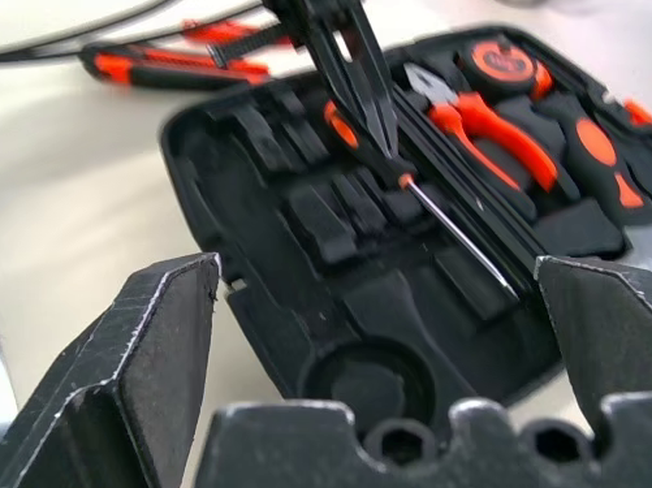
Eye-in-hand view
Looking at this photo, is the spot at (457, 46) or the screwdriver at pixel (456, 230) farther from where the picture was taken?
spot at (457, 46)
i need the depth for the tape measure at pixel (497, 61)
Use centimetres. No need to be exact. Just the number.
36
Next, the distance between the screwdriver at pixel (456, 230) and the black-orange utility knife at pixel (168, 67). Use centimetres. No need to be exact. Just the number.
24
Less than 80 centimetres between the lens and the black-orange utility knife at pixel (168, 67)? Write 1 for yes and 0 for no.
1
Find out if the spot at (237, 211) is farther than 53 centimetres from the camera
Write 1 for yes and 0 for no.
0
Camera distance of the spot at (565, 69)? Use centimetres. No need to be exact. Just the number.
36
